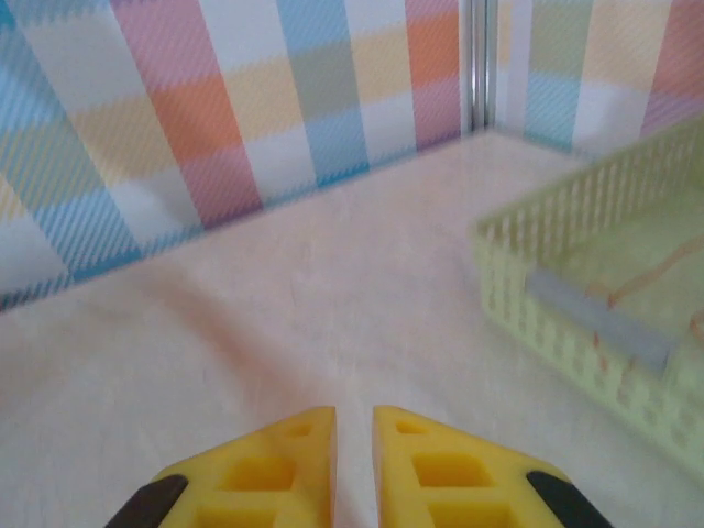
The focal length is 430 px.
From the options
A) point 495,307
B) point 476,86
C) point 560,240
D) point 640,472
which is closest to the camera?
point 640,472

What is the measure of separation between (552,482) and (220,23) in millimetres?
553

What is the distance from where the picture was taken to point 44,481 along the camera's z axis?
288 millimetres

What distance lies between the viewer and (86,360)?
0.380 meters

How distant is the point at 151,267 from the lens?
1.611 ft

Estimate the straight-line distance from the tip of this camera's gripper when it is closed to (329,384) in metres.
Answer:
0.227

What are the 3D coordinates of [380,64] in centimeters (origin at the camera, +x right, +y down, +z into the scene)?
(4.6, -27.8, 59.4)

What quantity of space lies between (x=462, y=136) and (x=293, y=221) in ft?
1.178

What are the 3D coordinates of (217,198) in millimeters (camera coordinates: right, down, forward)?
(-175, -90, 583)

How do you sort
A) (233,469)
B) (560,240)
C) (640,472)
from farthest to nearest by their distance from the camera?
(560,240) > (640,472) > (233,469)

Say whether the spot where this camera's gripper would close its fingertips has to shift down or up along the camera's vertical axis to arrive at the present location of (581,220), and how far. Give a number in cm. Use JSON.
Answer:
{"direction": "up", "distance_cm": 7.2}

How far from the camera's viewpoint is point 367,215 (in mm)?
503

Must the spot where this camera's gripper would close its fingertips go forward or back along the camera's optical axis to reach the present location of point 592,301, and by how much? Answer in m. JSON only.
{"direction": "forward", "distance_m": 0.127}

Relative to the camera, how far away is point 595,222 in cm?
36.7

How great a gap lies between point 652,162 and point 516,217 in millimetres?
160

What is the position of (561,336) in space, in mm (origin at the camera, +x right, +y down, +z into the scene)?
(130, 43, 260)

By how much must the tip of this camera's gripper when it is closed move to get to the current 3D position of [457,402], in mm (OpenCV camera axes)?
(71, 55, 191)

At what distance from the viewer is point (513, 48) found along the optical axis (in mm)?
599

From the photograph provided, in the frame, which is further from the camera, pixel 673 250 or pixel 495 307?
pixel 673 250

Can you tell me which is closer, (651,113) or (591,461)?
(591,461)

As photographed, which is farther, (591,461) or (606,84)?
(606,84)

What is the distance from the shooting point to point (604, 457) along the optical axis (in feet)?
0.782

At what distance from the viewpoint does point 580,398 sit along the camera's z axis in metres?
0.269

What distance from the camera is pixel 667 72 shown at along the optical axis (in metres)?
0.437

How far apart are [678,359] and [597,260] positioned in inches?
7.73

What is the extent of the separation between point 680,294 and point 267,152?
476 millimetres

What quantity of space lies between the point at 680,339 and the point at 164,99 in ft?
1.779
